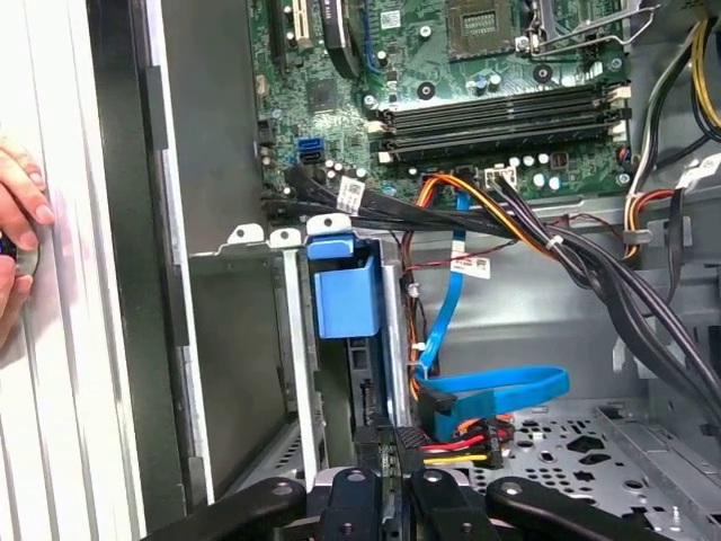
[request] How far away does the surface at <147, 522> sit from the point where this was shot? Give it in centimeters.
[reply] The depth is 17.4 cm.
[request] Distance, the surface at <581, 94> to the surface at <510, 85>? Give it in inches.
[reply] It comes to 1.7 in.
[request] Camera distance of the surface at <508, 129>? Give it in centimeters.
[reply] About 28.6 cm from the camera.
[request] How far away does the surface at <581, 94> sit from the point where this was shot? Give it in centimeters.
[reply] Depth: 27.8 cm.
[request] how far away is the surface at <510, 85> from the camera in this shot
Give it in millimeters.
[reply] It's about 292 mm away.
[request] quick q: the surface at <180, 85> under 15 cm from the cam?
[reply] no
